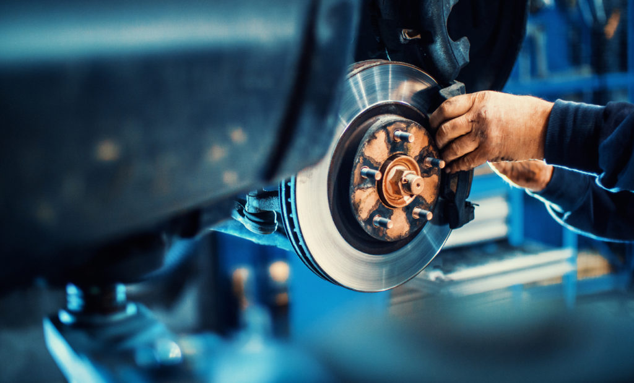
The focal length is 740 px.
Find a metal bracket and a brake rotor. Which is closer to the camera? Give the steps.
Metal bracket: at (455, 180), depth ~ 100.3 cm
Brake rotor: at (372, 184), depth ~ 89.9 cm
Compare the depths: 89.9 < 100.3
Closer to the camera: brake rotor
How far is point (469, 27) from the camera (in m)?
1.11
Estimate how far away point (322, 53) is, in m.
0.64
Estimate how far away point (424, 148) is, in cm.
94.5
